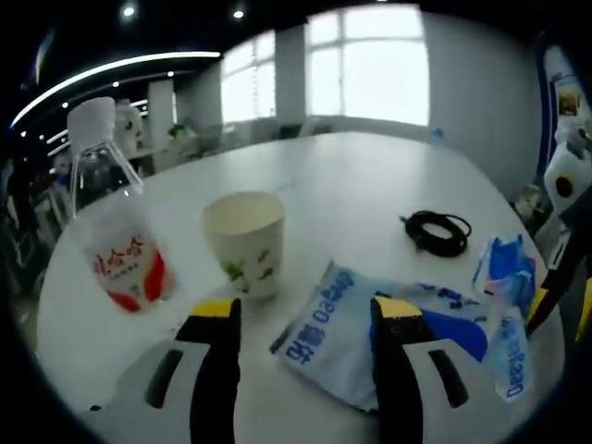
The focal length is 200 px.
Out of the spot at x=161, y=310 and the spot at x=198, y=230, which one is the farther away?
the spot at x=198, y=230
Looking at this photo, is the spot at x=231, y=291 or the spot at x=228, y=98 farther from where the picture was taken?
the spot at x=228, y=98
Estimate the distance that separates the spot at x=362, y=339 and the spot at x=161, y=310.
around 17.7 centimeters
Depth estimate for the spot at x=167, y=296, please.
around 8.7 centimeters
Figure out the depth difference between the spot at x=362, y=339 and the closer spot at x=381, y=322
around 3.4 centimeters
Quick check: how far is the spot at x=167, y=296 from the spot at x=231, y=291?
around 8.4 centimeters
